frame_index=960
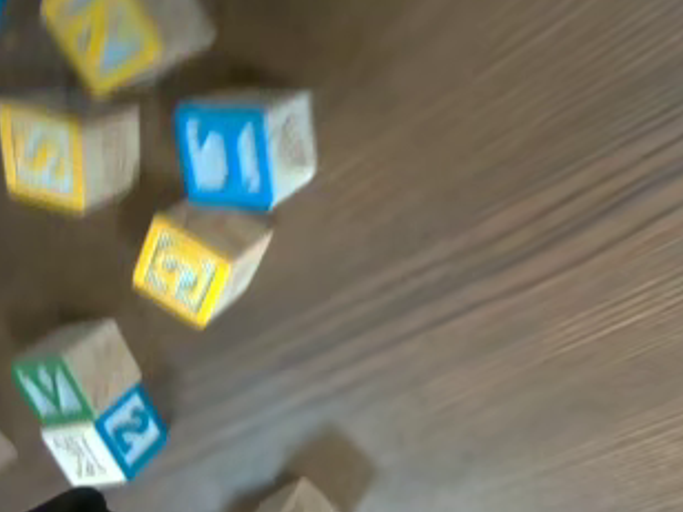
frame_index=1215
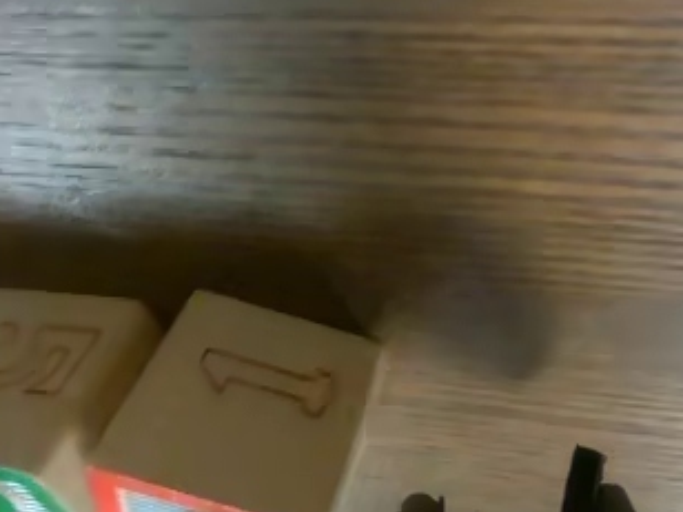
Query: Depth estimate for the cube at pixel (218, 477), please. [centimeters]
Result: around 9.3 centimetres
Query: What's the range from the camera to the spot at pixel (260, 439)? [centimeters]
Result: around 9.6 centimetres
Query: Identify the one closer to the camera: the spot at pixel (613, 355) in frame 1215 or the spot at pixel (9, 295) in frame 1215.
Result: the spot at pixel (613, 355) in frame 1215
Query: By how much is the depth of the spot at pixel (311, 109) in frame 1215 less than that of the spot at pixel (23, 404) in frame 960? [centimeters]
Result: 28.1 centimetres
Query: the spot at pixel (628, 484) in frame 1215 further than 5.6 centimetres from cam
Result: yes
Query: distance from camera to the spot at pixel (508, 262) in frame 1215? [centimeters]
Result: around 9.0 centimetres
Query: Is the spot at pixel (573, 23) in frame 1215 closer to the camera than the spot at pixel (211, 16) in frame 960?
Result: yes
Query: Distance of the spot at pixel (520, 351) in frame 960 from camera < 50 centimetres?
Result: yes
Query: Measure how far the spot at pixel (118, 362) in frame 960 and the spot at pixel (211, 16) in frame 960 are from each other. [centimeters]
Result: around 15.0 centimetres
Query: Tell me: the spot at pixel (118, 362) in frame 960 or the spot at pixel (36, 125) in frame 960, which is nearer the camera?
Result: the spot at pixel (36, 125) in frame 960
